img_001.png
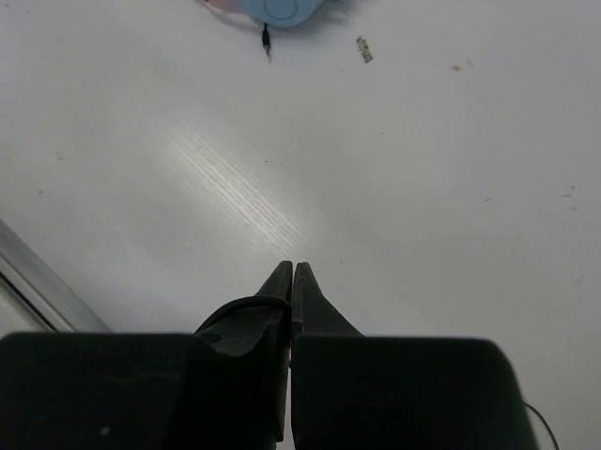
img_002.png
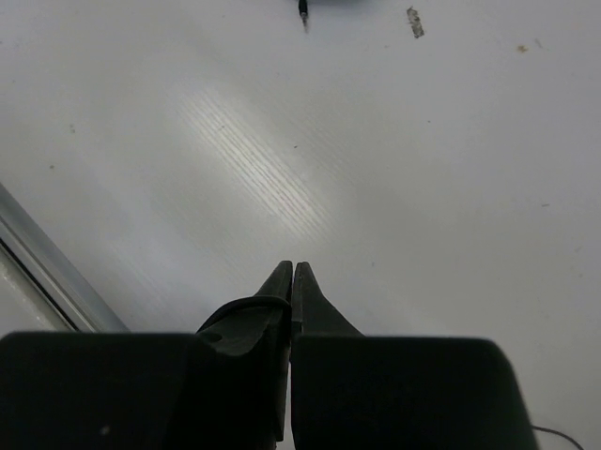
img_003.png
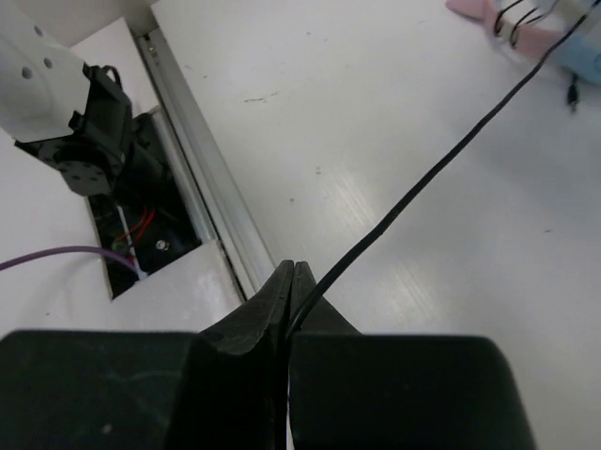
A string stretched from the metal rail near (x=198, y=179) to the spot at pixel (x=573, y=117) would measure 37.7 cm.
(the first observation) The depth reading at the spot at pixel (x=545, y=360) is 34.5 cm.
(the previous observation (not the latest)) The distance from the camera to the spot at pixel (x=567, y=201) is 32.2 cm.
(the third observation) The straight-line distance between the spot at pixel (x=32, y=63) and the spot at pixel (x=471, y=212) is 35.0 cm.
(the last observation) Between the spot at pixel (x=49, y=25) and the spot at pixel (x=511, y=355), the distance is 67.5 cm.
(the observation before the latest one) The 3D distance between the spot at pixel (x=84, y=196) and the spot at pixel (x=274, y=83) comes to 20.4 cm.
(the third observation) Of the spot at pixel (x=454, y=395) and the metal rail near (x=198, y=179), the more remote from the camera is the metal rail near (x=198, y=179).
